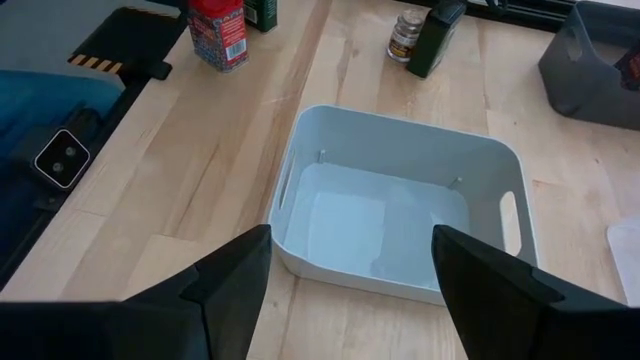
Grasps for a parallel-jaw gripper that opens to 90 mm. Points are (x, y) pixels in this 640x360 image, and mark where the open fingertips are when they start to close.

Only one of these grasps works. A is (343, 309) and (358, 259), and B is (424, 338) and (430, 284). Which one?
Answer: A

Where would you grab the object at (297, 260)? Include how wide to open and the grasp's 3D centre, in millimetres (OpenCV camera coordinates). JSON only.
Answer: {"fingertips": [[356, 302], [361, 269]], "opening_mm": 27, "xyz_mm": [29, 83, 258]}

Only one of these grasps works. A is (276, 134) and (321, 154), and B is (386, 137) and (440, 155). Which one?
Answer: A

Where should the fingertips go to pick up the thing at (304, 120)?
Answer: [[259, 192], [310, 178]]

